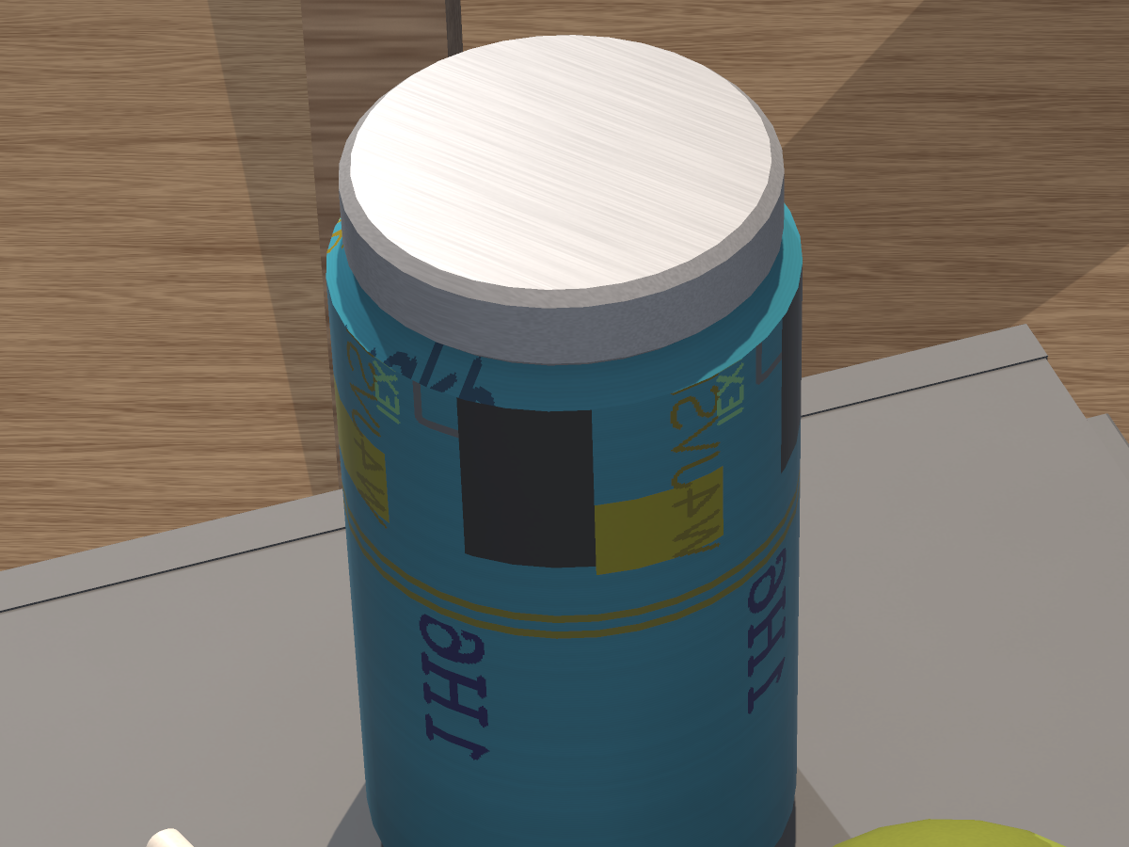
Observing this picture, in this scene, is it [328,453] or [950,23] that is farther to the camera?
[950,23]

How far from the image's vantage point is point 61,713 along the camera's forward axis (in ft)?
2.650

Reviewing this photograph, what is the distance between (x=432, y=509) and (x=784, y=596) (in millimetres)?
69

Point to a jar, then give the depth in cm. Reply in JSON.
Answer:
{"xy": [570, 451], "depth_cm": 68.3}

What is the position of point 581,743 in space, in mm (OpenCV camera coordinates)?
(3, 53, 724)

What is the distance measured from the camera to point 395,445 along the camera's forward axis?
69.7 centimetres

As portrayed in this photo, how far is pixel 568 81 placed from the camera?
2.326ft

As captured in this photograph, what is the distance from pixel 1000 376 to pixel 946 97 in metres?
2.304

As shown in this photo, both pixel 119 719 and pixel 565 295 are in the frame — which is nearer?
pixel 565 295

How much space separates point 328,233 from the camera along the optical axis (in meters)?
2.470

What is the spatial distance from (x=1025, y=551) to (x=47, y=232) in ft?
7.485

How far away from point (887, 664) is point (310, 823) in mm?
112

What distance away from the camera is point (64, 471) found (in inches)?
113.06

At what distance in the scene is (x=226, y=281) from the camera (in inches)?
118.86

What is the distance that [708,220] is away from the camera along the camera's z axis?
2.231 ft

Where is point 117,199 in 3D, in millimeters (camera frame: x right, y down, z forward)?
(-315, -158, 3093)

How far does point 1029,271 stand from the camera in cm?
300.5

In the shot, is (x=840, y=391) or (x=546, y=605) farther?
(x=840, y=391)
